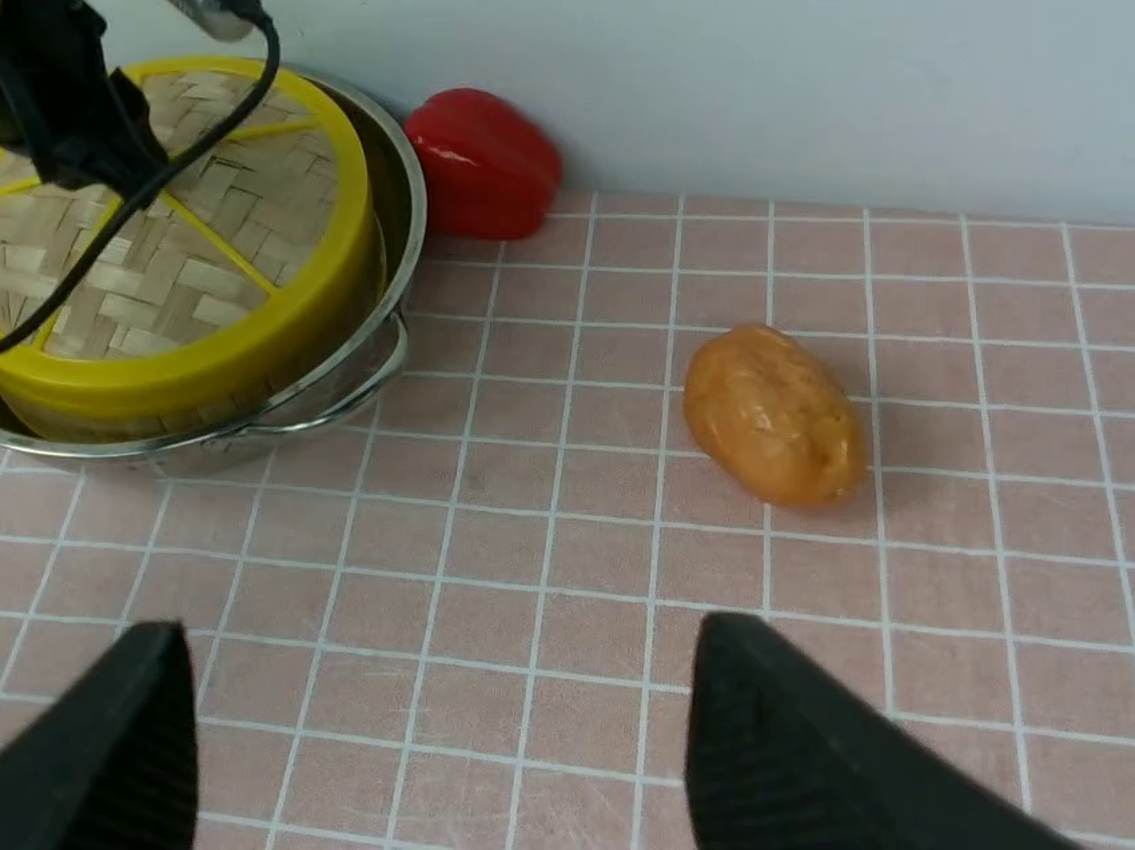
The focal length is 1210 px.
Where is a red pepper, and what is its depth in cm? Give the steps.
Location: (485, 151)
Endpoints: (469, 89), (506, 239)
Apparent size = sqrt((506 - 469)^2 + (239 - 89)^2) = 154 px
Real size: about 8.4 cm
Depth = focal length * real size / apparent size = 1210 * 8.4 / 154 = 66.0 cm
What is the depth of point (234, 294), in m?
0.565
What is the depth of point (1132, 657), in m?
0.492
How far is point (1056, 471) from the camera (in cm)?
54.6
